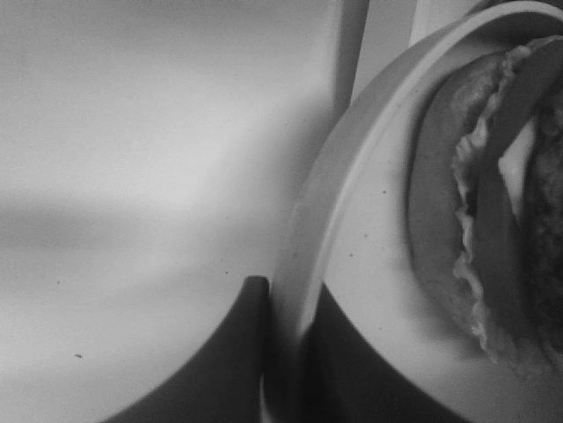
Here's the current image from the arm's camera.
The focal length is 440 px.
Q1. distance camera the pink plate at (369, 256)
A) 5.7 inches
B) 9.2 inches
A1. A

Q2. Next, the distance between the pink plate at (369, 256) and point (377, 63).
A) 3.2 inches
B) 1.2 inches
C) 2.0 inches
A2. A

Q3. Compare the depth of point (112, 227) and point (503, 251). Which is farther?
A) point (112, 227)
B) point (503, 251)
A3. A

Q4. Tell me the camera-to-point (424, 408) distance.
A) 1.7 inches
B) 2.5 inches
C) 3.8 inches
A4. B

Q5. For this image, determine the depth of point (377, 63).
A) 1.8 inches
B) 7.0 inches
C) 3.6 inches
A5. B

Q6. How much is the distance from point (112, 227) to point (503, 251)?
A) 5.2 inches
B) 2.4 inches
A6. A

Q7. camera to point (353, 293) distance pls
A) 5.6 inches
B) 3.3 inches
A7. A

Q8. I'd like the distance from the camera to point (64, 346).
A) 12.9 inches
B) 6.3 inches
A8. B

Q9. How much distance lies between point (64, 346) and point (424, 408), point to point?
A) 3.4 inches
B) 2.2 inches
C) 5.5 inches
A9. C

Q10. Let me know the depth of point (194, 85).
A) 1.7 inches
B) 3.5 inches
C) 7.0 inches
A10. C

